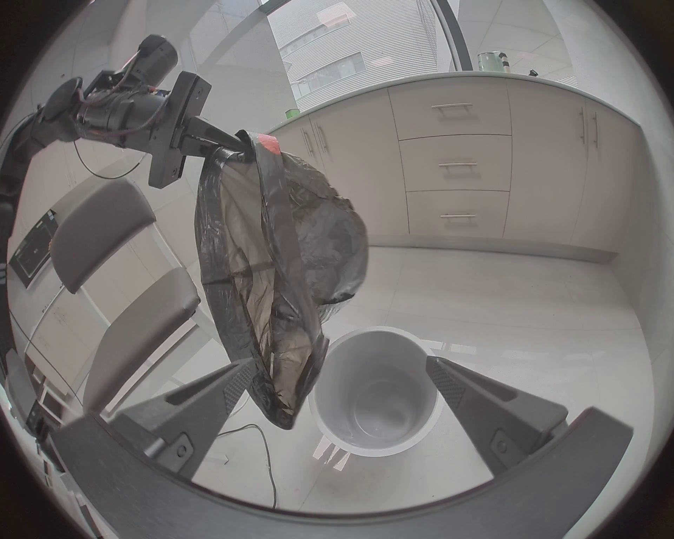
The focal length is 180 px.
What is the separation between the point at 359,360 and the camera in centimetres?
39.6

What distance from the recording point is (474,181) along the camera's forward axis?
1.895ft

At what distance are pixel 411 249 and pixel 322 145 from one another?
707 millimetres

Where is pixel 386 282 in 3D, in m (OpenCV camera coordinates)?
(0.225, 0.057, 0.812)

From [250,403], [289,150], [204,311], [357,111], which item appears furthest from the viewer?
[289,150]

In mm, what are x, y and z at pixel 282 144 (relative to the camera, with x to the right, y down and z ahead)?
(-292, -670, 828)

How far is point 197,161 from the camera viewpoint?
2.127ft

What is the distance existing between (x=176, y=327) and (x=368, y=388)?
0.49 metres

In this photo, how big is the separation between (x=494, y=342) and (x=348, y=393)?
485mm

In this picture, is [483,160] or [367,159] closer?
[483,160]

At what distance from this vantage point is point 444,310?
60.8 centimetres

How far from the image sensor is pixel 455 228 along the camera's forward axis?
2.421ft

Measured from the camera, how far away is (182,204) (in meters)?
1.61

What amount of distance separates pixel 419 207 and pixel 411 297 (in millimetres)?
407

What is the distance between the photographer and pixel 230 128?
74.1cm

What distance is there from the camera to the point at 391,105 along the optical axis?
53.8 centimetres

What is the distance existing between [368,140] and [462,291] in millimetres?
736

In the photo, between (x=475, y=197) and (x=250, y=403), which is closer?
(x=250, y=403)

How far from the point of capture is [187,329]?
250mm

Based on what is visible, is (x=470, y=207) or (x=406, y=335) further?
(x=470, y=207)

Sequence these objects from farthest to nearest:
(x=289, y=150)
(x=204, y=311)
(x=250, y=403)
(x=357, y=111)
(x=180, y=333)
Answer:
(x=289, y=150), (x=357, y=111), (x=250, y=403), (x=204, y=311), (x=180, y=333)

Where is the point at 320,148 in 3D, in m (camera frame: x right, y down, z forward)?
(-0.081, -0.584, 0.773)

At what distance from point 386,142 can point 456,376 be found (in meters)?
0.83
